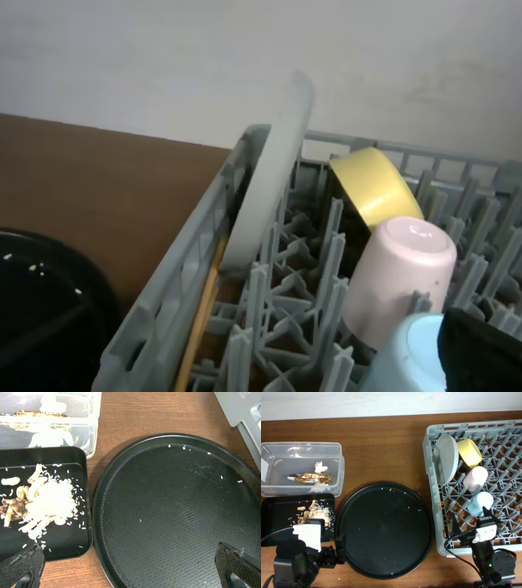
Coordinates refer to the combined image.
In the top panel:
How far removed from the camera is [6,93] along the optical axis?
2.228 feet

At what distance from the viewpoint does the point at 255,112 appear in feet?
1.996

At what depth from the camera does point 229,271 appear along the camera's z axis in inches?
11.42

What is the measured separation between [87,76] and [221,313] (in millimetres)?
536

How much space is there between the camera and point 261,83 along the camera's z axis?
583 millimetres

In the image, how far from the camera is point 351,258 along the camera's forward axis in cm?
36.5

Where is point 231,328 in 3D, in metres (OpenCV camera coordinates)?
(-0.024, 0.108, 0.289)

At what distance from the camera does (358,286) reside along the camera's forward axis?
0.892ft

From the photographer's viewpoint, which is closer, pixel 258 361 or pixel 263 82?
pixel 258 361

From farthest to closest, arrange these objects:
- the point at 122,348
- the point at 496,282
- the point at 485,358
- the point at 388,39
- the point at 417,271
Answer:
the point at 388,39 → the point at 496,282 → the point at 417,271 → the point at 122,348 → the point at 485,358

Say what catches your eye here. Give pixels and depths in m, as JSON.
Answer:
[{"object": "bowl", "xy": [272, 164], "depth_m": 0.244}, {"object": "wooden chopstick", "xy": [205, 316], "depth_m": 0.273}]

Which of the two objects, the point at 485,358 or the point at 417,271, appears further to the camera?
the point at 417,271

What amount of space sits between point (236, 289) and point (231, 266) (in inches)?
2.59

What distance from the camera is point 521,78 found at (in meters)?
0.509

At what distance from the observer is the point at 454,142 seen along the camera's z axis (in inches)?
22.47

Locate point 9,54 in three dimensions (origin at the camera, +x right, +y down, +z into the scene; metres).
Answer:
(-0.454, -0.256, 0.640)

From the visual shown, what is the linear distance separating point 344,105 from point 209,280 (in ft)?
1.317

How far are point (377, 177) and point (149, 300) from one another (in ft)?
0.727
